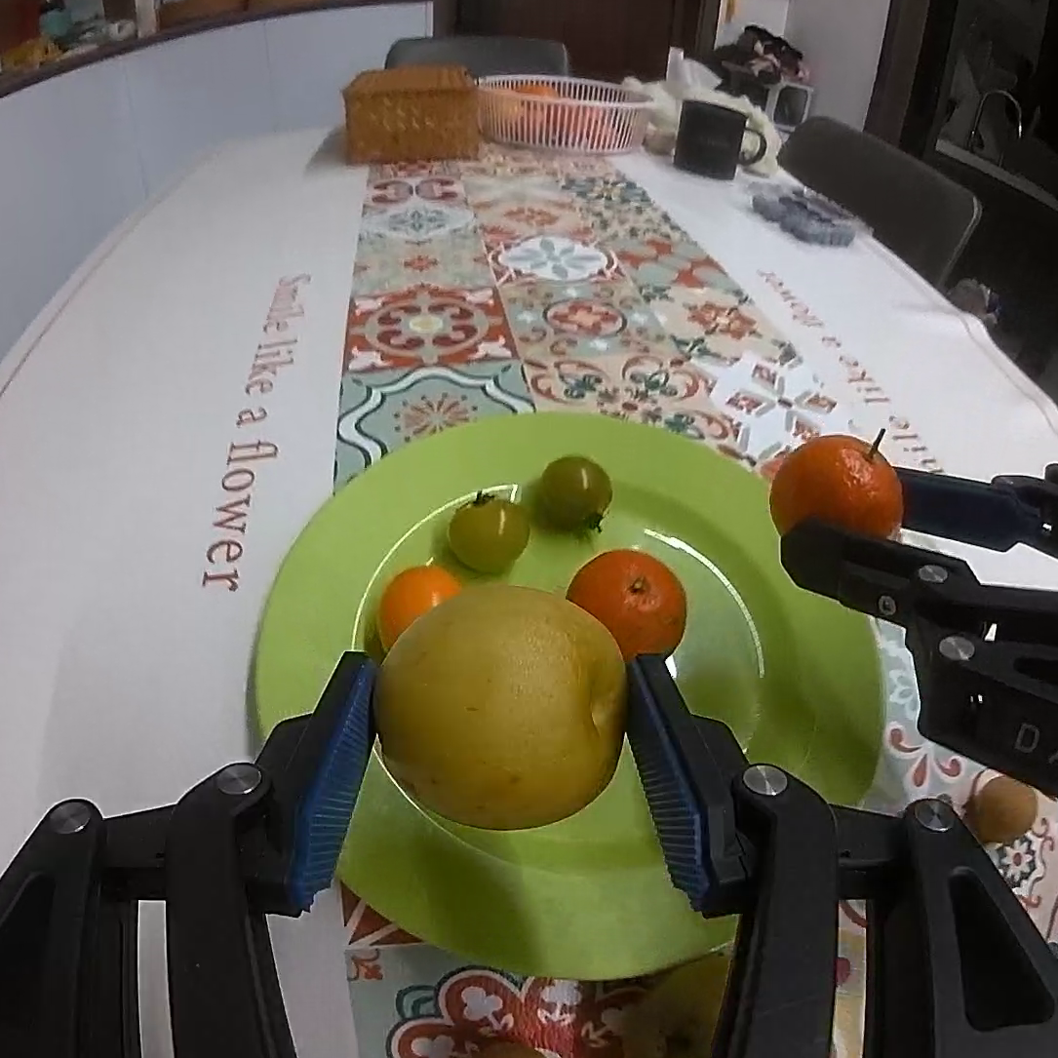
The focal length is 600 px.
Side to side, the width of the yellow pear at <504, 693> is about 45 millimetres.
Comparing the yellow pear at <504, 693> with the orange at <629, 592>, the object at greater depth is the orange.
The scene depth at the pink basket at <591, 117> is 611 millimetres.
